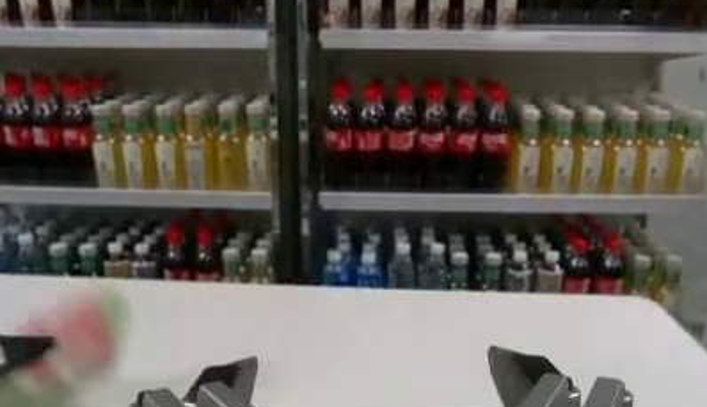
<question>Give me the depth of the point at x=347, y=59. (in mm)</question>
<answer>1549</answer>
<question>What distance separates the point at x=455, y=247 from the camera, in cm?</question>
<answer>141.7</answer>
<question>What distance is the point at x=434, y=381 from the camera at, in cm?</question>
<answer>46.3</answer>
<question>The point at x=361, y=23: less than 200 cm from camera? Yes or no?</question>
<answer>Yes.</answer>
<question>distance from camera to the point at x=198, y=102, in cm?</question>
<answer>139.0</answer>
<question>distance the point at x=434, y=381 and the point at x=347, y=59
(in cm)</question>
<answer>120.3</answer>
